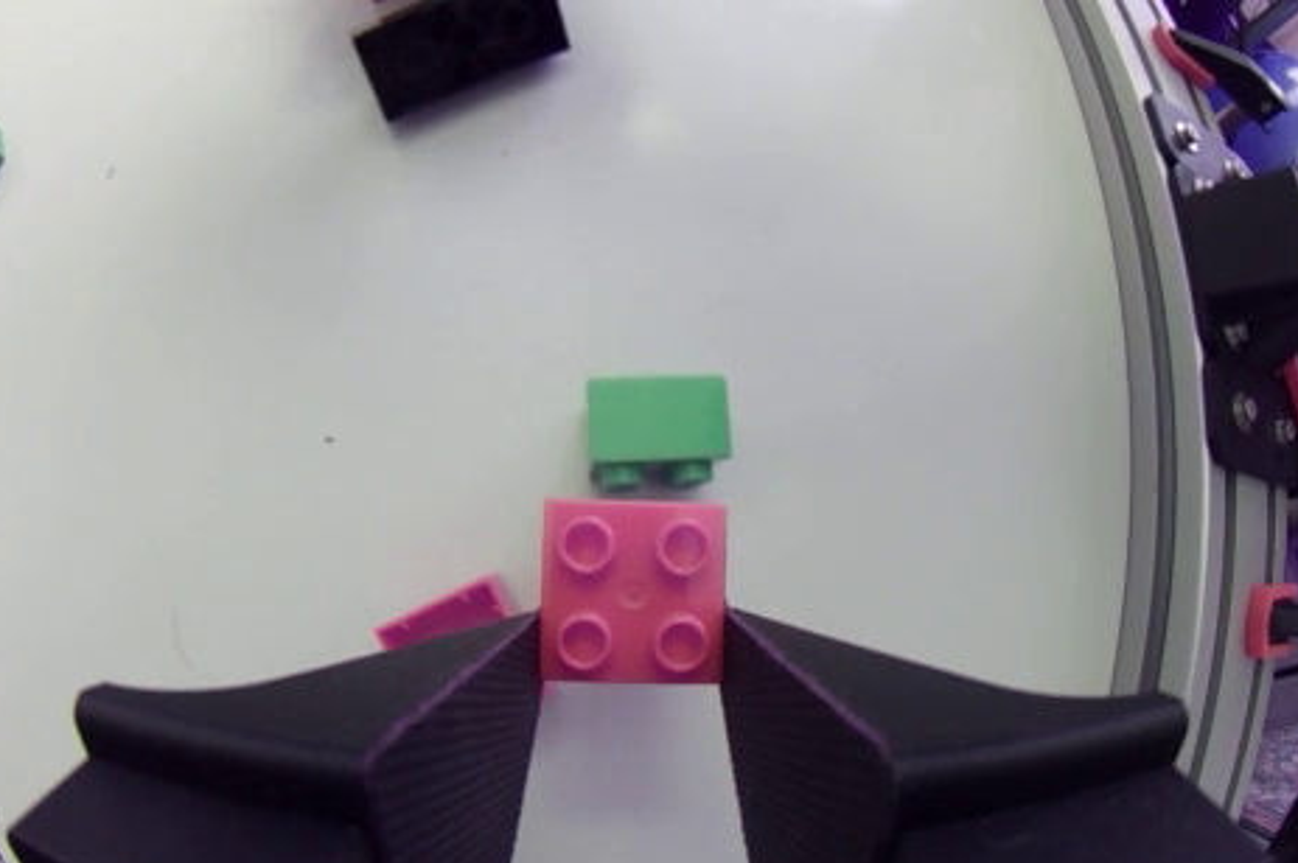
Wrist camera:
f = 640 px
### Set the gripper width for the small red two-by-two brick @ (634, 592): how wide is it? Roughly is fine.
3 cm

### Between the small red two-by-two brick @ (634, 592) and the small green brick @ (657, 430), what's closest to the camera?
the small red two-by-two brick

